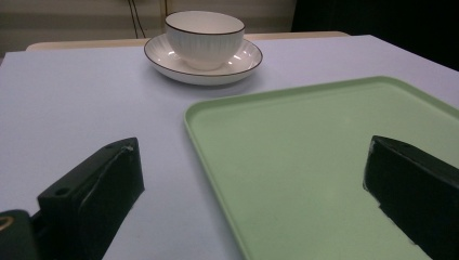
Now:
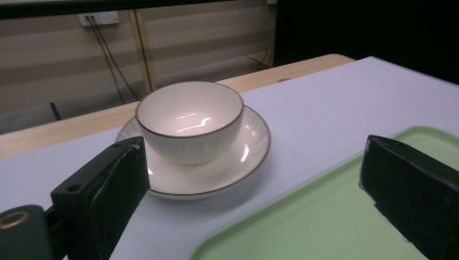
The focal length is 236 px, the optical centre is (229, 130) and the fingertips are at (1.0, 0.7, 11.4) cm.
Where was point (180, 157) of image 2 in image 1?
[192, 52]
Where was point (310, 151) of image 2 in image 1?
[293, 78]
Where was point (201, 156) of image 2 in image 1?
[208, 55]
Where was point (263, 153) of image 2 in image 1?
[254, 65]
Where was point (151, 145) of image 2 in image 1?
[171, 42]
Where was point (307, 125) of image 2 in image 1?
[296, 65]
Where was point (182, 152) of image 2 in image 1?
[194, 47]
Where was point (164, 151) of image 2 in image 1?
[181, 45]
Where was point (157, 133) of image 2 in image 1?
[179, 29]
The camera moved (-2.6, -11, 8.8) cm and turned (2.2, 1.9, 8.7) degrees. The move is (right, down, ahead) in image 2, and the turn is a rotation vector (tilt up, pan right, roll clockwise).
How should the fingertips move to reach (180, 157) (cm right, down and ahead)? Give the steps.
Same point in image 1: (192, 52)
Lens distortion: small
Corrected for the turn = (192, 52) rotated by (-2.2, -1.9, -8.7) degrees = (174, 68)
Shift in y = 68 - 157 = -89 px
Pixels from centre = 68 - 130 = -62 px
Depth = (focal length · move down - pixels from centre · move ahead) / shift = (236 · (-11) - (-62) · 8.8) / (-89) = (-2596 - (-545.6)) / (-89) = -2050.4 / (-89) = 23.0 cm
Right of the camera = (x - centre x) · depth / focal length = (180 - 229) · 23.0 / 236 = -4.8 cm
Down from the camera = (y - centre y) · depth / focal length = (157 - 130) · 23.0 / 236 = 2.6 cm
Offset = (right, down, depth) - fingertips = (-4.8, 2.6, 23.0) - (1.0, 0.7, 11.4) = (-5.8, 1.9, 11.6) cm
Between the fingers? no
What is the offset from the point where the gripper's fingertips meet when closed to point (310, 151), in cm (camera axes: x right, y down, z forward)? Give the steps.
Same point in image 1: (293, 78)
Lens distortion: small
Corrected for the turn = (293, 78) rotated by (-2.2, -1.9, -8.7) degrees = (276, 79)
Shift in y = 79 - 151 = -72 px
Pixels from centre = 79 - 130 = -51 px
Depth = (focal length · move down - pixels from centre · move ahead) / shift = (236 · (-11) - (-51) · 8.8) / (-72) = (-2596 - (-448.8)) / (-72) = -2147.2 / (-72) = 29.8 cm
Right of the camera = (x - centre x) · depth / focal length = (310 - 229) · 29.8 / 236 = 10.2 cm
Down from the camera = (y - centre y) · depth / focal length = (151 - 130) · 29.8 / 236 = 2.7 cm
Offset = (right, down, depth) - fingertips = (10.2, 2.7, 29.8) - (1.0, 0.7, 11.4) = (9.2, 2.0, 18.4) cm
Between the fingers? no
